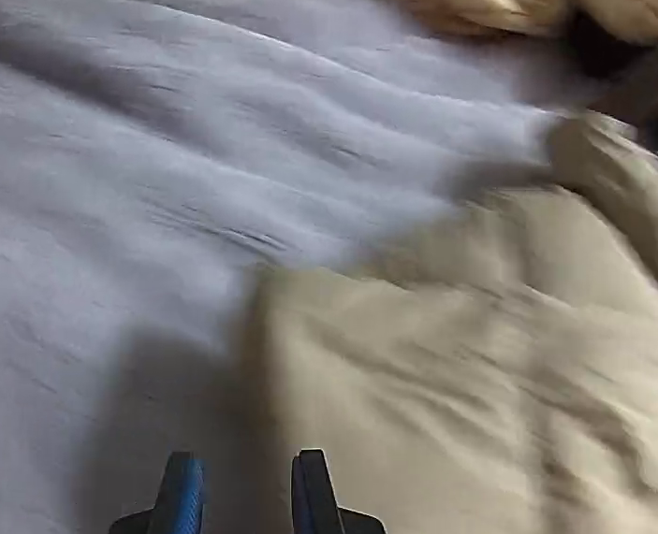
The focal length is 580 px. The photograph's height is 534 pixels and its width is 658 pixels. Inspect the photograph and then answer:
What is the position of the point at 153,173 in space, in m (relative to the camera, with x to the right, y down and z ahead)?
(-0.088, -0.049, 0.283)

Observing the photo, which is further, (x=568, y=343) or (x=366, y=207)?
(x=366, y=207)

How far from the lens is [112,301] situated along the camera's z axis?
0.762 ft

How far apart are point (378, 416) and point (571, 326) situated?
3.58 inches

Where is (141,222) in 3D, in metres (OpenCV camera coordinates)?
(-0.087, -0.022, 0.262)

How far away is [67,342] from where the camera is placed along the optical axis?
215 millimetres

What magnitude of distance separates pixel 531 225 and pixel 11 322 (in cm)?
23.2

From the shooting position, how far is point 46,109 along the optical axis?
0.296 m

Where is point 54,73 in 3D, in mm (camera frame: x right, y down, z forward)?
(-164, -124, 316)

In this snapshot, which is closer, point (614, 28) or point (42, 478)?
point (42, 478)

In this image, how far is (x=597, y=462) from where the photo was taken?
188 millimetres

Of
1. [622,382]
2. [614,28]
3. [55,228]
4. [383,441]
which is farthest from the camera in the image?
[614,28]

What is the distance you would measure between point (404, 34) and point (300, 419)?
0.364 m

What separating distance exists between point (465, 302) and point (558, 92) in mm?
317

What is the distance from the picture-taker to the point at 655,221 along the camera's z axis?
0.272 m

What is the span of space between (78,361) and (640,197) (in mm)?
283

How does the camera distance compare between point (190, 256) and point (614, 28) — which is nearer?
point (190, 256)

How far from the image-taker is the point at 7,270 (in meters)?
0.226

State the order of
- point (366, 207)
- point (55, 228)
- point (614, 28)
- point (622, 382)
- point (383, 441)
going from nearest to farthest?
point (383, 441) → point (622, 382) → point (55, 228) → point (366, 207) → point (614, 28)

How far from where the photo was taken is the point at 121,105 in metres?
0.310

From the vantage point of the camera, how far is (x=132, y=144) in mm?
292

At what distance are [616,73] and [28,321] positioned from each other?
478 mm

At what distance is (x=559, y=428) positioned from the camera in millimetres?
191
